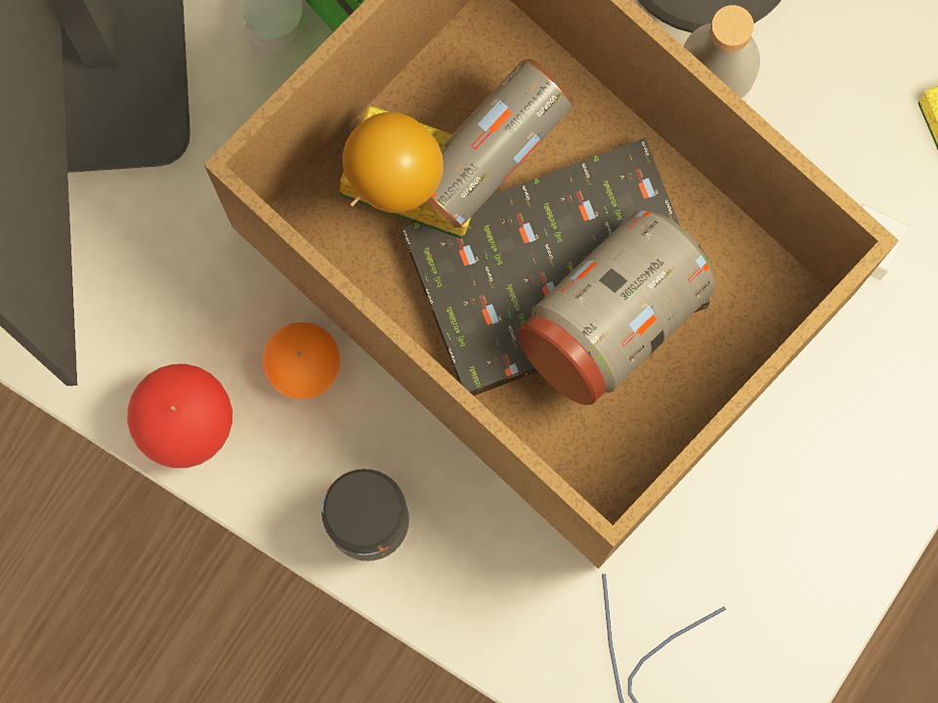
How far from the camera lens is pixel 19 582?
262.6cm

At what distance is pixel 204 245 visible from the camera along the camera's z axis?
2048mm

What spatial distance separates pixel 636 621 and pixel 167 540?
2.529 ft

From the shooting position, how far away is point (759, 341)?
203.2 cm

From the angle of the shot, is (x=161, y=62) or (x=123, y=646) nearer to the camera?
(x=161, y=62)

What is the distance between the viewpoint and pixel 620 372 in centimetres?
191.4

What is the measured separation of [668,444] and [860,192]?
0.257 meters

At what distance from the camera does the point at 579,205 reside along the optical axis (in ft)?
6.616

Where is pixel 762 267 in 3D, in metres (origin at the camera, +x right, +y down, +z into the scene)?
(0.234, -0.067, 2.041)

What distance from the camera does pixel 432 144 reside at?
74.22 inches

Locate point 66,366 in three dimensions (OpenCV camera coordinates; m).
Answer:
(-0.291, 0.011, 1.850)

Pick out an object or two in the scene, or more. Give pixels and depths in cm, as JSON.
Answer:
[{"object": "jar", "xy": [617, 307], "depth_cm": 190.2}]

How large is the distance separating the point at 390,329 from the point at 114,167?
1.160ft

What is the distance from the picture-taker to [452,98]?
2.063m

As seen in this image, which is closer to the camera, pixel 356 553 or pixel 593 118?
pixel 356 553

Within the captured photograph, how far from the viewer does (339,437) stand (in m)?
2.024

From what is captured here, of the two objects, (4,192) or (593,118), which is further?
(593,118)

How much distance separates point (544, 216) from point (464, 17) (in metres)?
0.186
